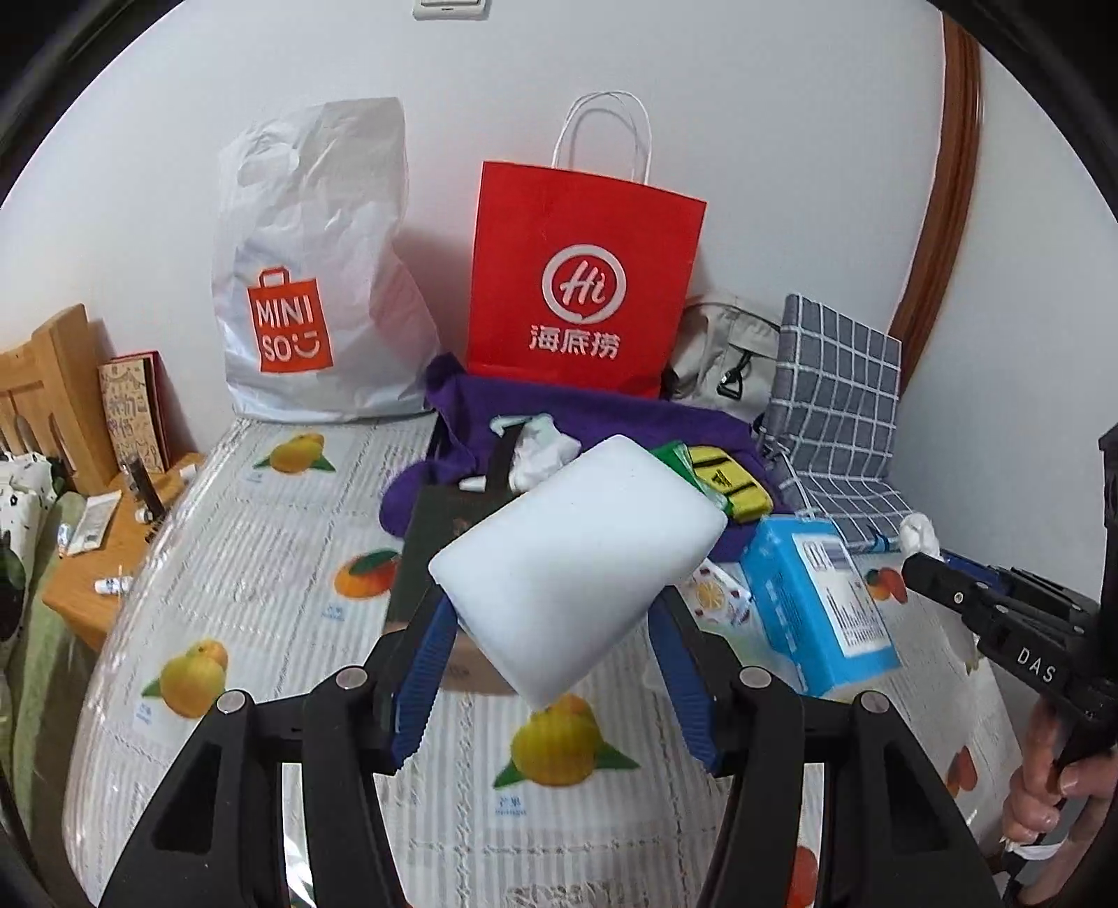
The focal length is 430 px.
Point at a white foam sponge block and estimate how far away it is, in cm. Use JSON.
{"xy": [553, 578], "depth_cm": 11.2}
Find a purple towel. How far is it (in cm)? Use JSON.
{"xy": [467, 401], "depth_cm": 45.1}
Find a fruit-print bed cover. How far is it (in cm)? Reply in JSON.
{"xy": [262, 587], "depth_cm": 26.0}
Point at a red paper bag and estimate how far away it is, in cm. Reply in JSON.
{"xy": [584, 262], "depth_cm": 38.4}
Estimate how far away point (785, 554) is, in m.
0.294
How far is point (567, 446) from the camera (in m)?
0.367
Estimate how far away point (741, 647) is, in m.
0.291
